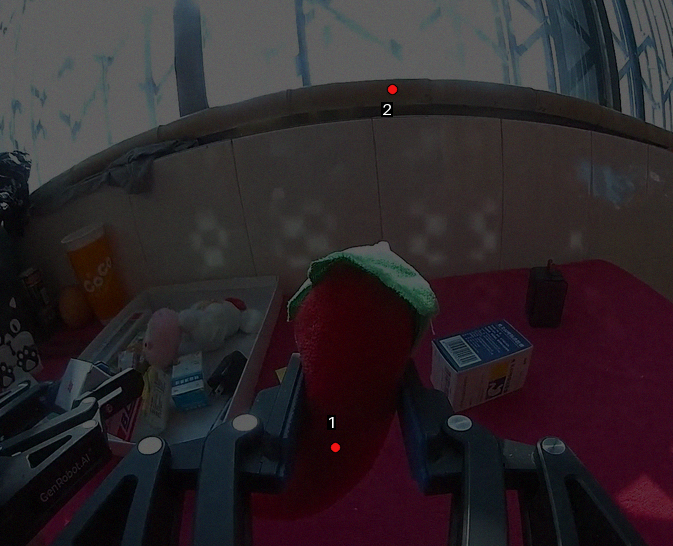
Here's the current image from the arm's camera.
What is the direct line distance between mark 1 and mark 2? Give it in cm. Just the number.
47.5
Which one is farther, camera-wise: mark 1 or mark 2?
mark 2
